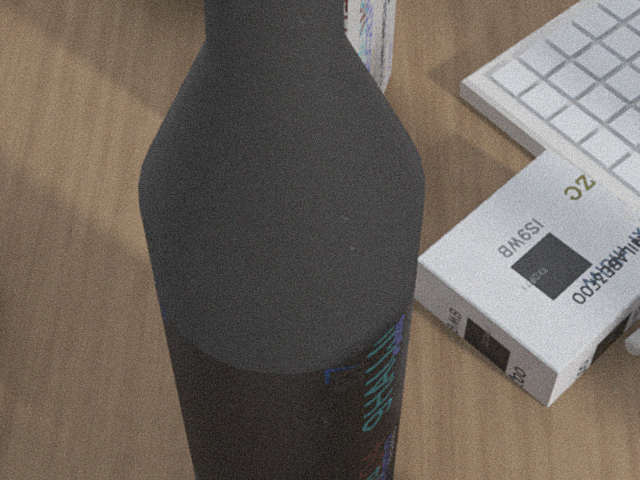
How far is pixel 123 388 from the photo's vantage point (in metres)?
0.492

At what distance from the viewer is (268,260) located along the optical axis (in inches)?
11.39

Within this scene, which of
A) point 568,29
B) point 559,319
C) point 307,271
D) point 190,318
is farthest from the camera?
point 568,29

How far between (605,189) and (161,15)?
0.810ft

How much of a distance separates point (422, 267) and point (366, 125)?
21.5cm

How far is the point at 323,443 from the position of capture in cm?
36.3

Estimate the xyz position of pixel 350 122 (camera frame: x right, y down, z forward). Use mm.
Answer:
(7, -27, 279)

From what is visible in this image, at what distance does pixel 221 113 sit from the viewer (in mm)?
273

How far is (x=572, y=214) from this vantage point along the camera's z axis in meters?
0.506

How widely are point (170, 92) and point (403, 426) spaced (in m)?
0.210

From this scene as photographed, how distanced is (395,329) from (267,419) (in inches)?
1.82

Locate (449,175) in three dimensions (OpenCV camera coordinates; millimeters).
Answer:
(60, -30, 556)

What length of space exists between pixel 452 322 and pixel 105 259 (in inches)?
6.08

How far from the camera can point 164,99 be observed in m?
0.584

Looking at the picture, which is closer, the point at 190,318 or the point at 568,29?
the point at 190,318

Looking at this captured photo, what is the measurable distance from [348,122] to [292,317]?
0.177ft

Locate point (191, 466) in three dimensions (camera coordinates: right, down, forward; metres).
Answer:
(-0.050, 0.089, 0.472)

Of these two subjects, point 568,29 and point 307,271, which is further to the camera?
point 568,29

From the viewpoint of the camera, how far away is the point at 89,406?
48.7 cm

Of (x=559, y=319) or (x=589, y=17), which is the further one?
(x=589, y=17)

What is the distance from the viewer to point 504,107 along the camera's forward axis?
562 mm

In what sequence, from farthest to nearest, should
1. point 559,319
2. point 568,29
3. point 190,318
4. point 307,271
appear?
point 568,29 → point 559,319 → point 190,318 → point 307,271

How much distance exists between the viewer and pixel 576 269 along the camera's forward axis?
0.490m
